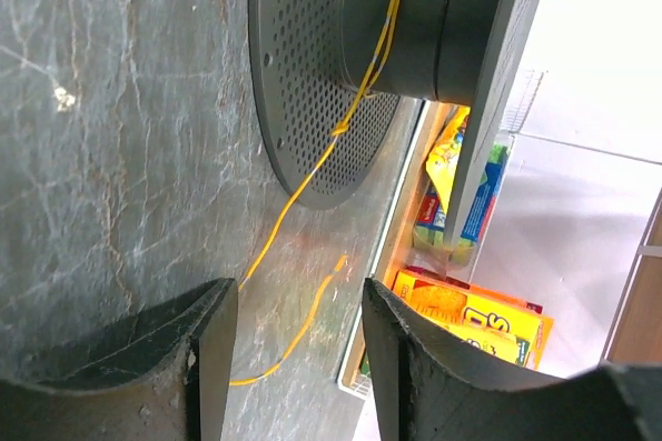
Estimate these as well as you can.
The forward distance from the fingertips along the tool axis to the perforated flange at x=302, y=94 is 6.2 cm.
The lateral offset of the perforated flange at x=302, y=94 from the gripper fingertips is 0.2 cm right.
